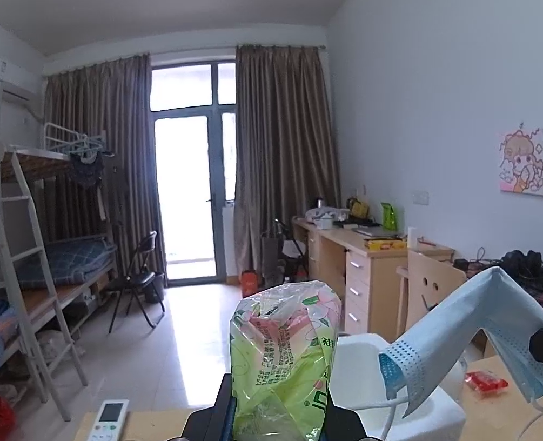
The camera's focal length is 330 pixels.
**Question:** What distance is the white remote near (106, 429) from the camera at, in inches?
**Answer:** About 14.3 in

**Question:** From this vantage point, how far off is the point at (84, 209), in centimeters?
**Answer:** About 332.3 cm

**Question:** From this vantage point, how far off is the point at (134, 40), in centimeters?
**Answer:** About 332.3 cm

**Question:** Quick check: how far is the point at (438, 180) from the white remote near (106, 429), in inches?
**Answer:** About 81.5 in

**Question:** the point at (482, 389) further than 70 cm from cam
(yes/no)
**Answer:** No

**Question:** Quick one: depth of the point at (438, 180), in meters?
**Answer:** About 1.891 m

